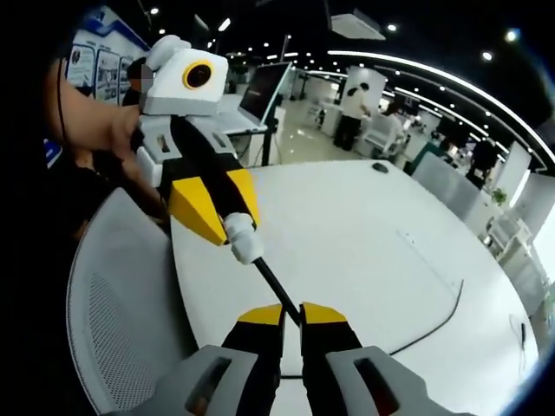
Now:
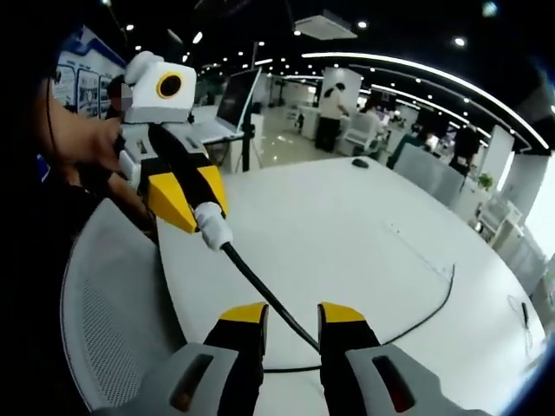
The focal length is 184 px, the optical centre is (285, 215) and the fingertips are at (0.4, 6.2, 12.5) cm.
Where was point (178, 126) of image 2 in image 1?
[204, 121]
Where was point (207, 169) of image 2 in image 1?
[237, 173]
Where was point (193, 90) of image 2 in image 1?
[223, 82]
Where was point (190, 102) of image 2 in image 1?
[218, 95]
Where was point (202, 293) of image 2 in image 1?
[215, 293]
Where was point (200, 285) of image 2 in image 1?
[214, 285]
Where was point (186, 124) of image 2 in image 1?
[212, 118]
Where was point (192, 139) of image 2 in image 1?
[220, 136]
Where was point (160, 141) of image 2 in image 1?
[184, 138]
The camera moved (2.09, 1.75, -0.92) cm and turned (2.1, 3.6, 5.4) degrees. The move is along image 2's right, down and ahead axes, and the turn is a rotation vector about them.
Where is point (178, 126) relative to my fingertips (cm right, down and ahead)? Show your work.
In image 1: (204, 121)
Lens distortion: too large to triangulate
Estimated depth ≈ 15.5 cm
Right of the camera ≈ -11.5 cm
Down from the camera ≈ -9.5 cm
From the fingertips = (right, down, depth) - fingertips = (-11.5, -9.5, 15.5) - (0.4, 6.2, 12.5) = (-11.9, -15.7, 3.0) cm
Between the fingers? no
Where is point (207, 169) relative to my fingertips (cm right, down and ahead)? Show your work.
In image 1: (237, 173)
Lens distortion: too large to triangulate
Estimated depth ≈ 14.1 cm
Right of the camera ≈ -6.6 cm
Down from the camera ≈ -3.9 cm
From the fingertips = (right, down, depth) - fingertips = (-6.6, -3.9, 14.1) - (0.4, 6.2, 12.5) = (-7.0, -10.1, 1.6) cm
Between the fingers? no
